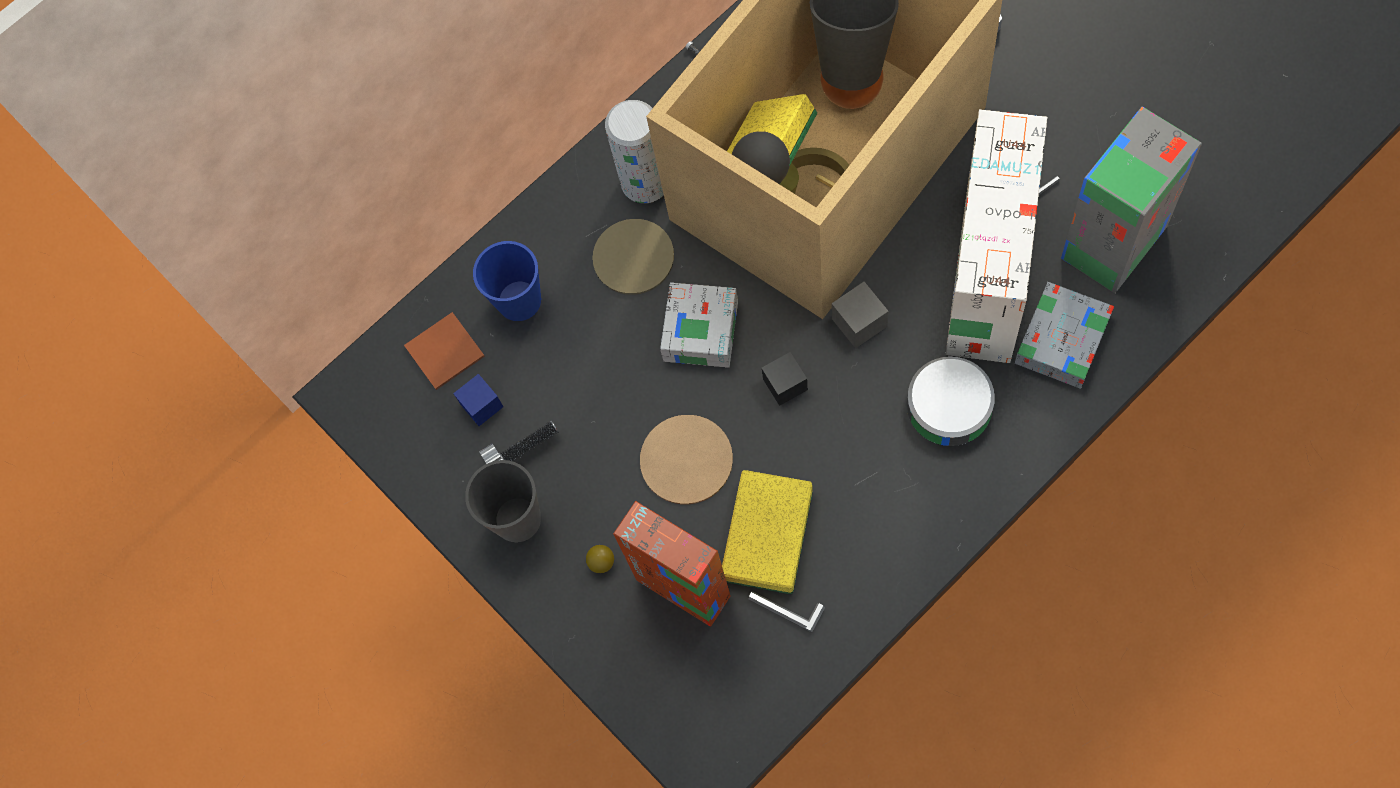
Query: Which is closest to the camera between the coaster seen at x=633, y=256 and the point at x=1081, y=477?
Result: the coaster seen at x=633, y=256
Query: Compute the depth of the box seen at x=699, y=324 in camera coordinates. A rough figure will do.
Result: about 1.7 m
Query: How far are the coaster seen at x=633, y=256 and the cup seen at x=504, y=500 from each other? A rough figure will do.
Result: about 0.3 m
